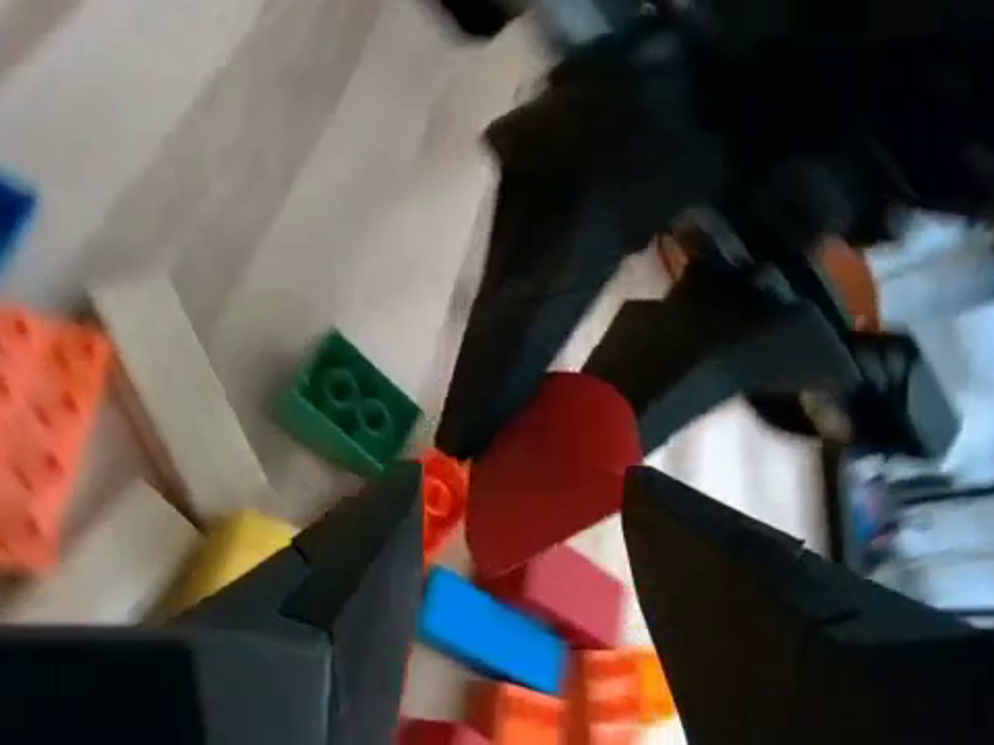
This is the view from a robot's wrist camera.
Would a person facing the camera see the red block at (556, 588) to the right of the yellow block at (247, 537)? no
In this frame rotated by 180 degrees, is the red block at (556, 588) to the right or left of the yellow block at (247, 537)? left
